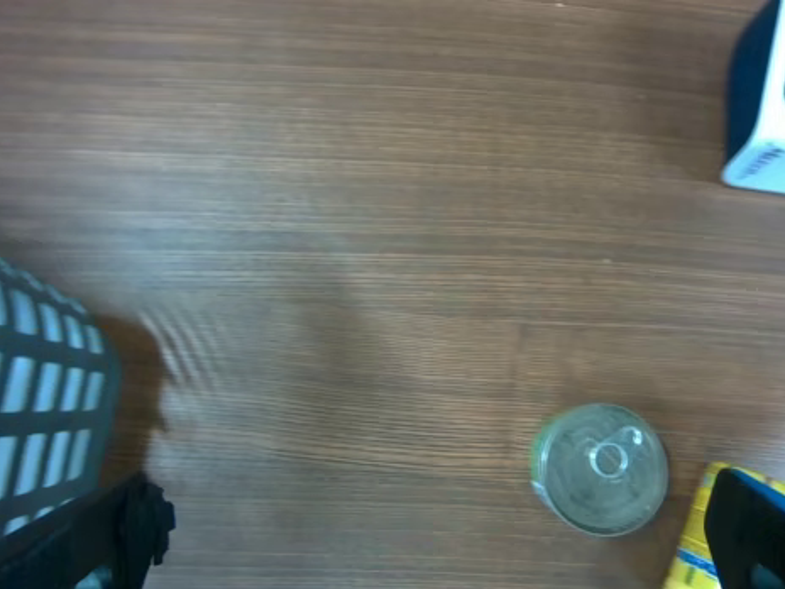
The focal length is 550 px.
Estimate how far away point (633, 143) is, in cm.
39.8
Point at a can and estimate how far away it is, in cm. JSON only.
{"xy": [599, 474], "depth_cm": 32.0}
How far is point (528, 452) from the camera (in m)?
0.351
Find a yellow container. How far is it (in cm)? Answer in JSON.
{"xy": [694, 581], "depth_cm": 30.4}
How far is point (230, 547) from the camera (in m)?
0.332
